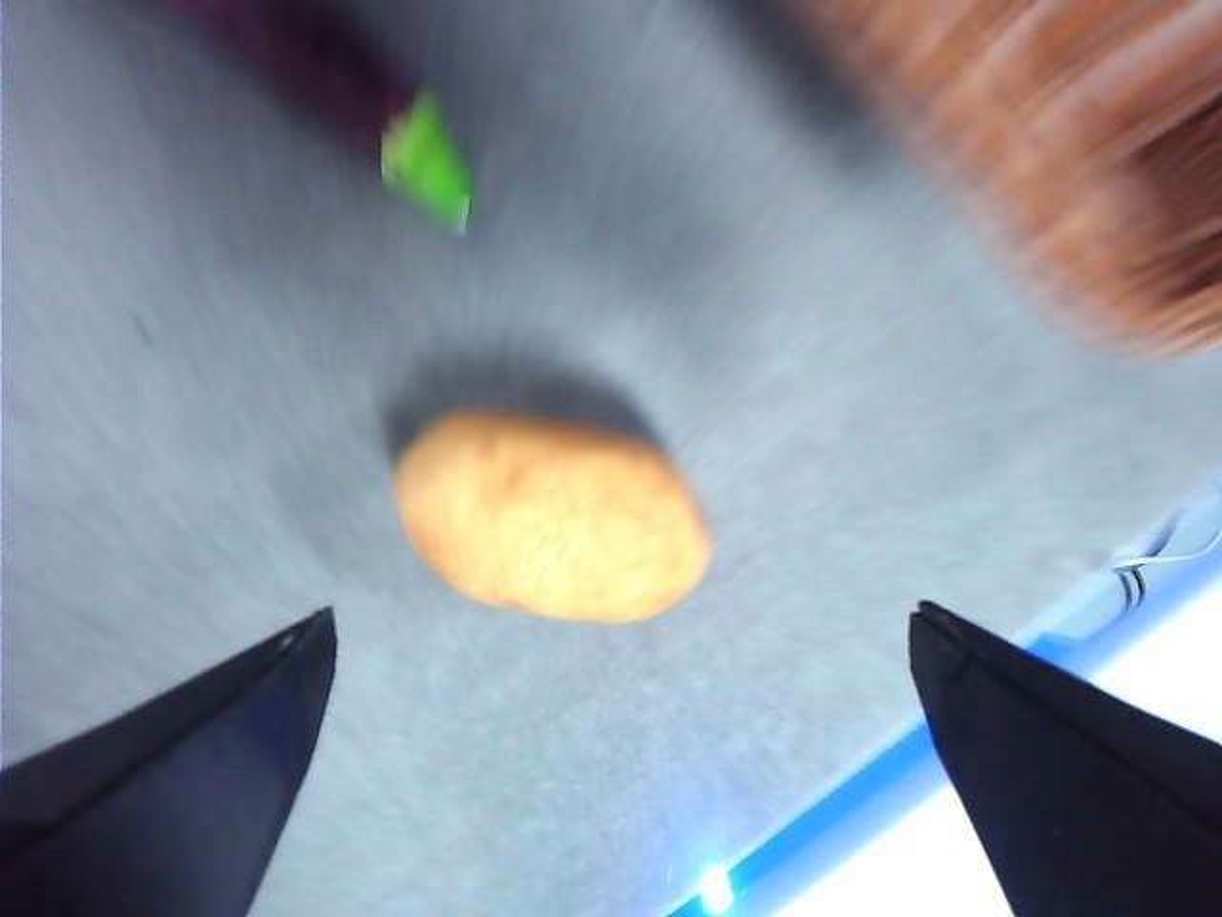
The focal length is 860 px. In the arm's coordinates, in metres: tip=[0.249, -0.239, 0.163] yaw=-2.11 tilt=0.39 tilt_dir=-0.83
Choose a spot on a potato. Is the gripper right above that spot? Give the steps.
Potato: pixel (550, 518)
Going straight down, the gripper lands at: (582, 565)
Error right in the picture ≈ -0.009 m
Error up in the picture ≈ 0.012 m
Picture right, in the arm's axes = (cos(yaw), sin(yaw)) = (cos(-2.11), sin(-2.11)) = (-0.513, -0.858)
Picture up, in the arm's axes = (-sin(yaw), cos(yaw)) = (0.858, -0.513)
Move = error right × picture right + error up × picture up = -0.009 × (-0.513, -0.858) + 0.012 × (0.858, -0.513) = (0.015, 0.002) m
New position = tip + move = (0.249, -0.239) + (0.015, 0.002) = (0.264, -0.237) m
Distance to move = √(0.015² + 0.002²) = 0.015 m
Lined up (within 0.02 m)? 0.015 < 0.02, so yes
